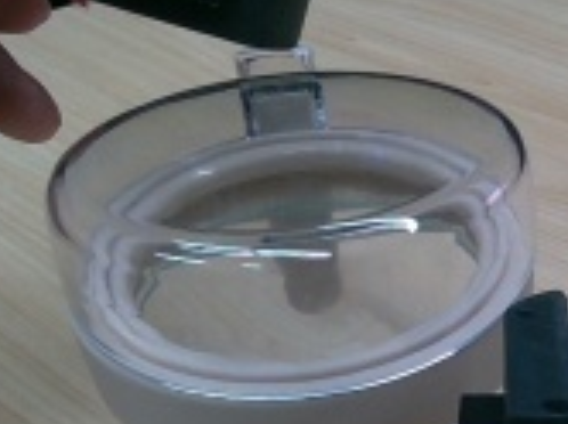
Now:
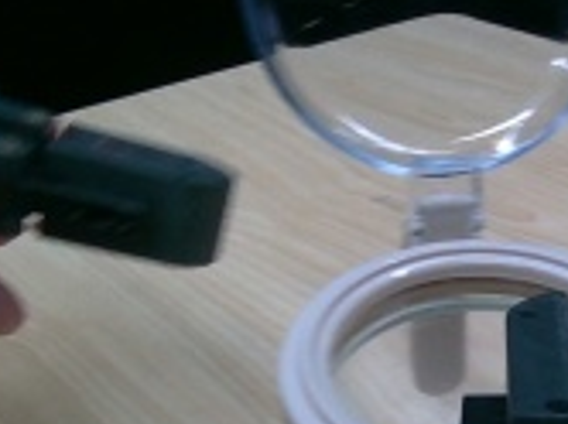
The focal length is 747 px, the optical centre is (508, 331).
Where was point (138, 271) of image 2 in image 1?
[4, 207]
